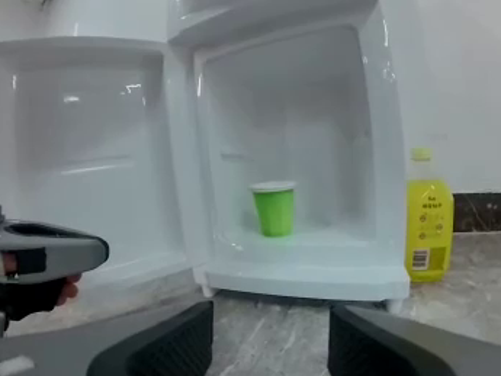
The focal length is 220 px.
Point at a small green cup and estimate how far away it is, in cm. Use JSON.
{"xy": [273, 208], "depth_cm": 32.6}
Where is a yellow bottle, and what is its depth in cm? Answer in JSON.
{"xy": [429, 230], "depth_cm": 26.5}
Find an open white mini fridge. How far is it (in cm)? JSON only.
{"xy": [291, 82], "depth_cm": 39.4}
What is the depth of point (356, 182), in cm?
40.1
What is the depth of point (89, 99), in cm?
24.0
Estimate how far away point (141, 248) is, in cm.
30.0
